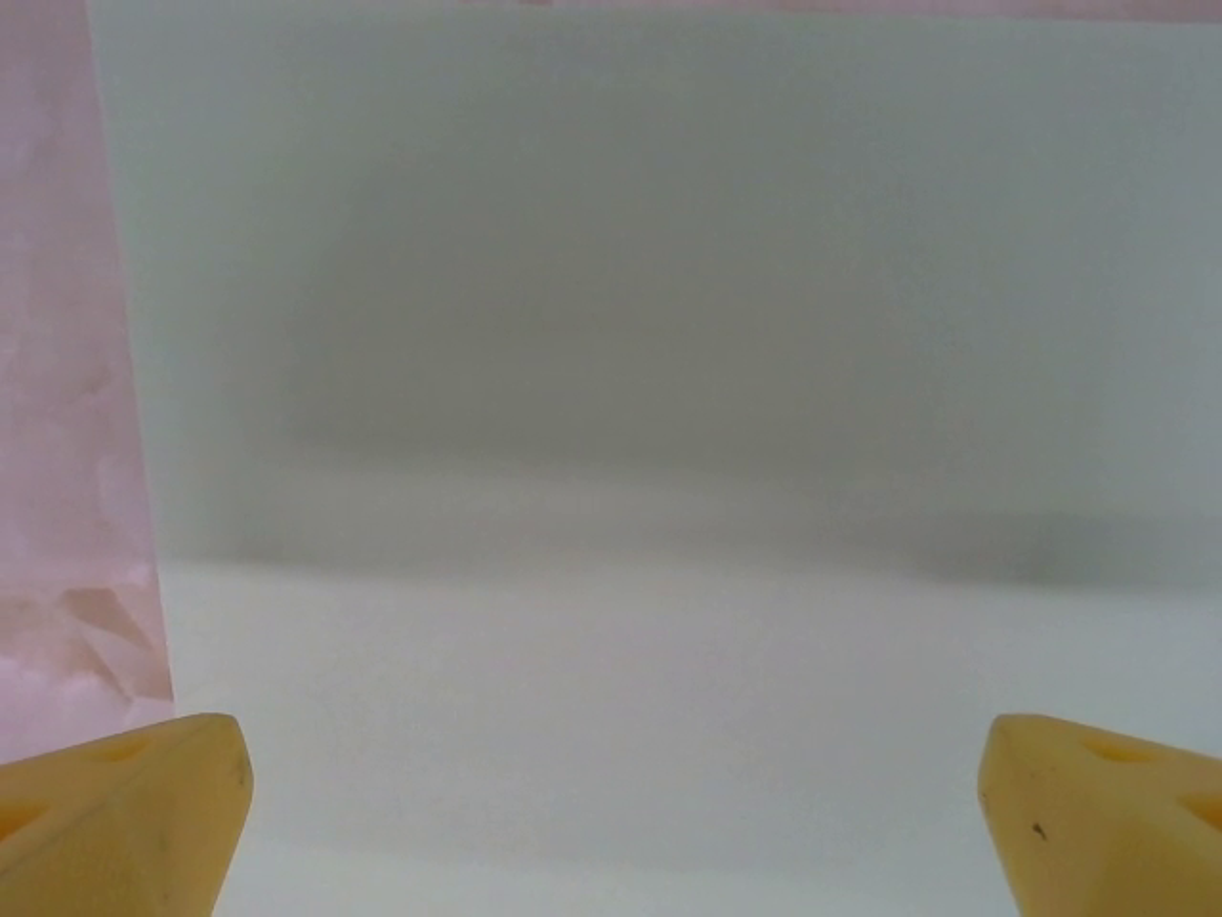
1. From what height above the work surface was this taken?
0.11 meters
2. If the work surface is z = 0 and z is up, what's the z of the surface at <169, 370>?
0.00 meters
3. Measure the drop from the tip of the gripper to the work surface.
0.03 meters
